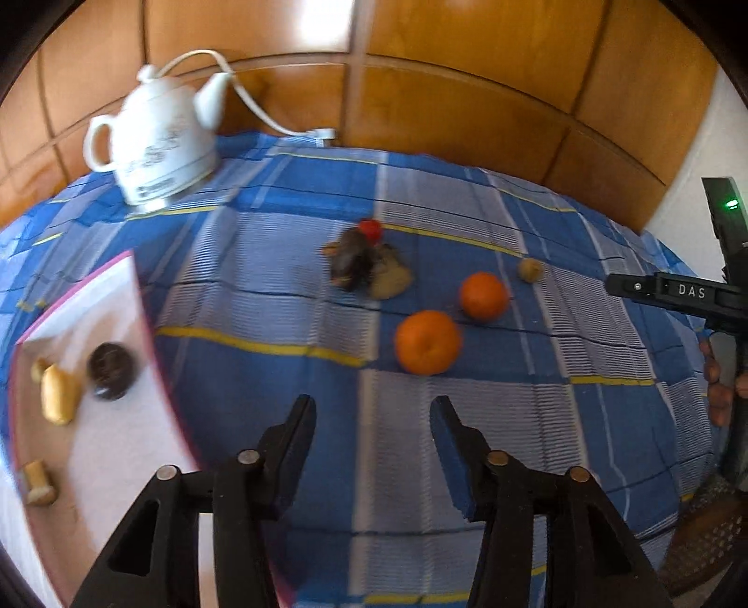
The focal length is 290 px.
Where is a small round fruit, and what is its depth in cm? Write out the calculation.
Location: (427, 340)
Endpoints: (394, 342), (461, 342)
Apparent span = 461 - 394 = 67 px
Real span: about 4.3 cm
Depth = focal length * real span / apparent span = 290 * 4.3 / 67 = 18.6 cm
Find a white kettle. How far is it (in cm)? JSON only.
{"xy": [162, 140], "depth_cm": 21.0}
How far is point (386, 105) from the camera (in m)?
0.355
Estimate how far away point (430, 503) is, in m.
0.141
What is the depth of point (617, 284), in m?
0.167
